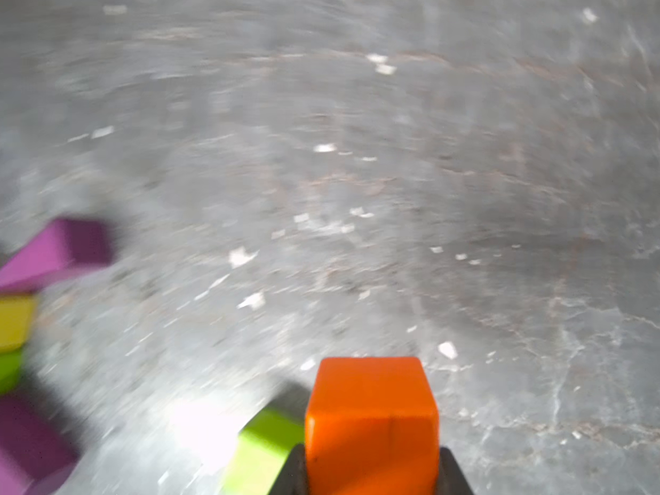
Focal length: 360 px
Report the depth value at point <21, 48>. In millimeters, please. 258 mm
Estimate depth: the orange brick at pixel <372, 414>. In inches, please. 3.1 in
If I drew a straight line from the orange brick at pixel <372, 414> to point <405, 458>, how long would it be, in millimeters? 12 mm
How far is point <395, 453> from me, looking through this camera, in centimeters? 7.6 cm
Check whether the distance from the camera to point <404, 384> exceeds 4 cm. yes
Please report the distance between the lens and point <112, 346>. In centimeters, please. 23.4 cm
